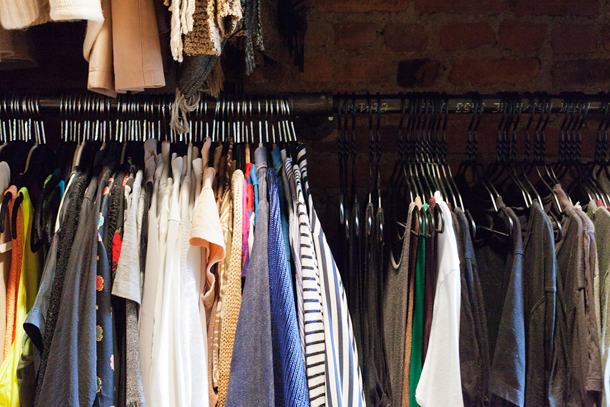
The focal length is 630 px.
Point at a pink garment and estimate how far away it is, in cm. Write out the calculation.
Position in the image: (245, 233)
Edges: (244, 276), (245, 179)
Apparent span = sqrt((245 - 244)^2 + (276 - 179)^2) = 97 px
True span: about 21.7 cm
Depth = focal length * true span / apparent span = 630 * 21.7 / 97 = 140.9 cm
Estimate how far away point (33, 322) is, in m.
1.31
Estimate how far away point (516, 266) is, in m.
1.38
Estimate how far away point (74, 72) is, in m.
1.92
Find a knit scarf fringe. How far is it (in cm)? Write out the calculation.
Position in the image: (183, 111)
Edges: (176, 132), (195, 92)
Apparent span = sqrt((195 - 176)^2 + (132 - 92)^2) = 44 px
True span: about 10.6 cm
Depth = focal length * true span / apparent span = 630 * 10.6 / 44 = 151.8 cm
